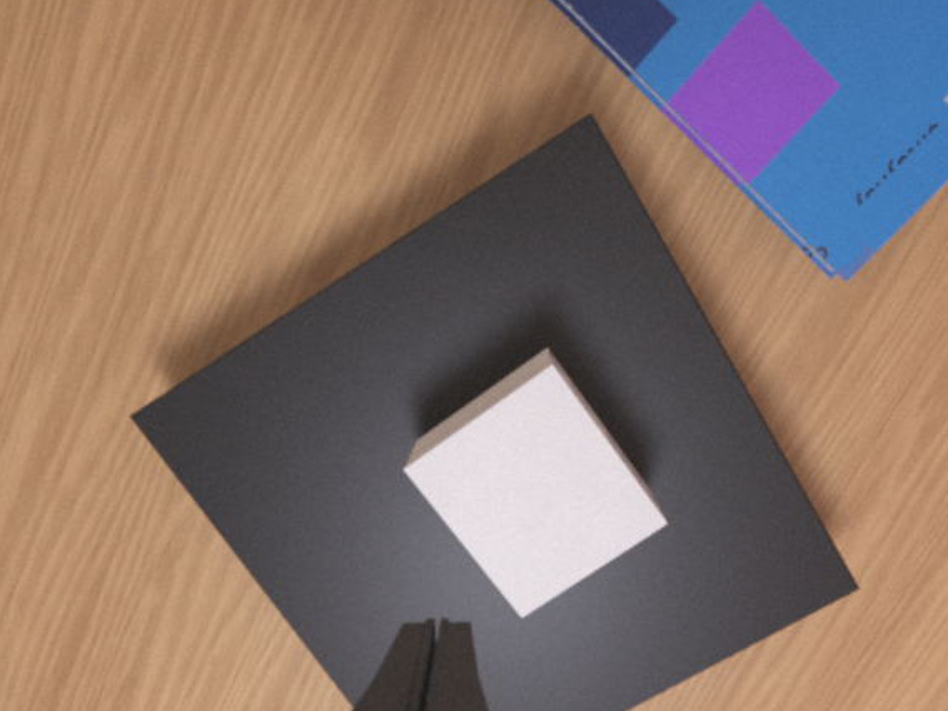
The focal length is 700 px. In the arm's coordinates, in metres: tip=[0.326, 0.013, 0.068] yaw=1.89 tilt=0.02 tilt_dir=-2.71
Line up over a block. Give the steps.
Block: at (533, 484)
Where the gripper would land: (475, 449)
Offset right in the picture ≈ 0.014 m
Offset up in the picture ≈ -0.009 m
Picture right, in the arm's axes = (cos(yaw), sin(yaw)) = (cos(1.89), sin(1.89)) = (-0.314, 0.949)
Picture up, in the arm's axes = (-sin(yaw), cos(yaw)) = (-0.949, -0.314)
Move = offset right × picture right + offset up × picture up = 0.014 × (-0.314, 0.949) + (-0.009) × (-0.949, -0.314) = (0.004, 0.016) m
Target = tip + move = (0.326, 0.013) + (0.004, 0.016) = (0.330, 0.029) m
Length of the move = √(0.004² + 0.016²) = 0.016 m
Lined up before moving (within 0.02 m)? 0.016 < 0.02, so yes
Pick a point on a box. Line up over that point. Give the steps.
Box: at (428, 349)
Where the gripper would land: (475, 449)
Offset right in the picture ≈ -0.013 m
Offset up in the picture ≈ 0.021 m
Picture right, in the arm's axes = (cos(yaw), sin(yaw)) = (cos(1.89), sin(1.89)) = (-0.314, 0.949)
Picture up, in the arm's axes = (-sin(yaw), cos(yaw)) = (-0.949, -0.314)
Move = offset right × picture right + offset up × picture up = -0.013 × (-0.314, 0.949) + 0.021 × (-0.949, -0.314) = (-0.016, -0.019) m
Target = tip + move = (0.326, 0.013) + (-0.016, -0.019) = (0.310, -0.006) m
Length of the move = √((-0.016)² + (-0.019)²) = 0.025 m
Lined up before moving (within 0.02 m)? 0.025 ≥ 0.02, so no
